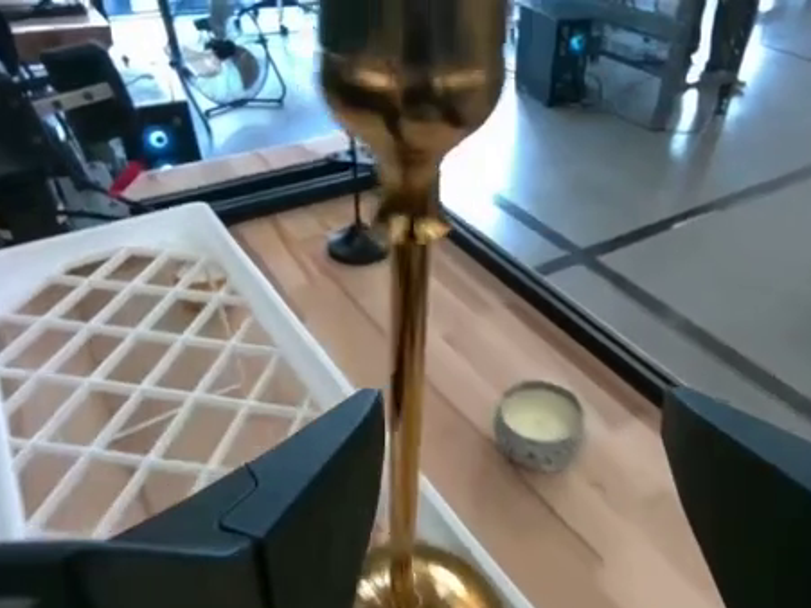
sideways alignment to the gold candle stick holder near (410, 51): Left by 2.0 cm
